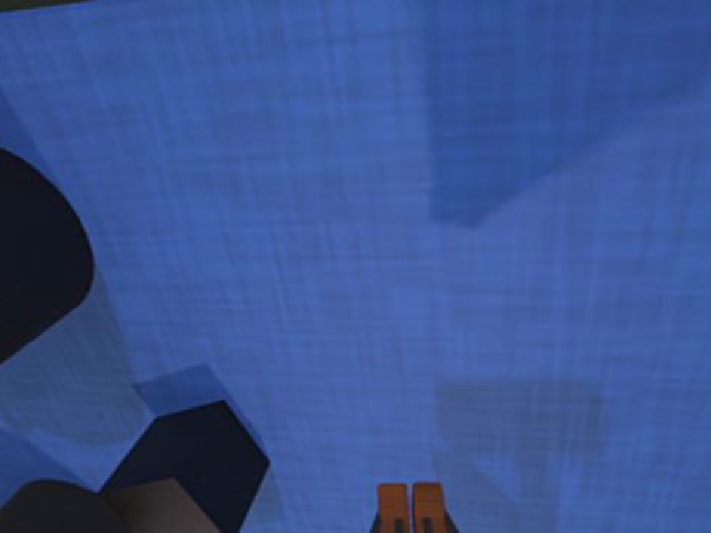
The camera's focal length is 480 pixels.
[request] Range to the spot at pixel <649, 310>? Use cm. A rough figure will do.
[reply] About 17 cm
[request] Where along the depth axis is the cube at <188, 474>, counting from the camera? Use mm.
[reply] About 203 mm
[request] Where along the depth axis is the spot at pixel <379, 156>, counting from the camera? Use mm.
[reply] About 162 mm
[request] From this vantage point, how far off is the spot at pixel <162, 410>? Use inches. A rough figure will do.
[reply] About 10 in
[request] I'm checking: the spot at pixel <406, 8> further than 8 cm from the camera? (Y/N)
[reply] Y
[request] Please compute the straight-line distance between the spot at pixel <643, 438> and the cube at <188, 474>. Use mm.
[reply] About 188 mm
